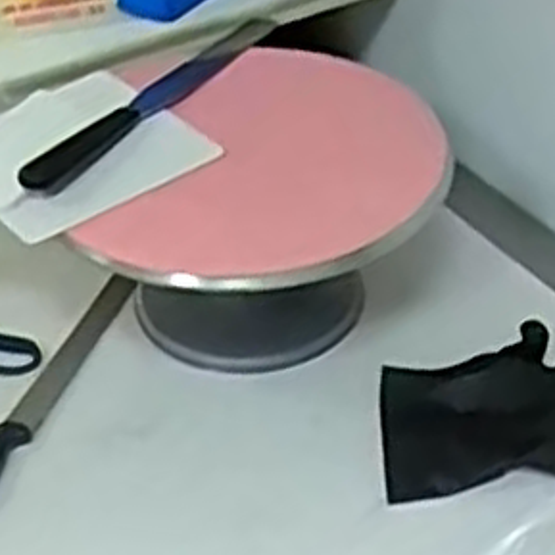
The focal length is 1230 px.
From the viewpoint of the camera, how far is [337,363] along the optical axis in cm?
90.1

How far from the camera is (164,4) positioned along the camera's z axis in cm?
100.7

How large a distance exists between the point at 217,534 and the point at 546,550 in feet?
1.236

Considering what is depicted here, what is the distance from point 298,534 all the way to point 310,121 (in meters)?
0.294

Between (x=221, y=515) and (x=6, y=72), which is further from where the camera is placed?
(x=6, y=72)

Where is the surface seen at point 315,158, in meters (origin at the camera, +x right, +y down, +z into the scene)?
(0.027, -0.083, 0.863)

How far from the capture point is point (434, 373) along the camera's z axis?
0.879m

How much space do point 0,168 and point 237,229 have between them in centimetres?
16.5

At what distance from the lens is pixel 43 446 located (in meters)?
0.838

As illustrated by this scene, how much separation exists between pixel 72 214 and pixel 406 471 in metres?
0.281

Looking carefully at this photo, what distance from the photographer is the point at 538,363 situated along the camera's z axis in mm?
874

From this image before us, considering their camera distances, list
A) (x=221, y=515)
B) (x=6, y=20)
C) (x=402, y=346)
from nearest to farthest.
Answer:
(x=221, y=515), (x=402, y=346), (x=6, y=20)

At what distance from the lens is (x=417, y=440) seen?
0.834 meters

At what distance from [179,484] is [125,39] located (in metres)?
0.376

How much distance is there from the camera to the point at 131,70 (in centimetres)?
95.5

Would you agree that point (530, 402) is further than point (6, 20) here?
No

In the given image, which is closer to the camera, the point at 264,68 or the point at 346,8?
the point at 264,68

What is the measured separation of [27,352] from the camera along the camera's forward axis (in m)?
0.911

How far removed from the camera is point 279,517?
31.21 inches

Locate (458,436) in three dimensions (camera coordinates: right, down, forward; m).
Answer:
(0.124, 0.110, 0.846)

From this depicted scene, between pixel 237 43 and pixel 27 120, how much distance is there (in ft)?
0.705

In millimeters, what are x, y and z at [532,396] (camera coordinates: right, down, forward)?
(178, 83, 865)

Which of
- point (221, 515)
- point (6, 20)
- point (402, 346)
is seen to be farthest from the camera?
point (6, 20)
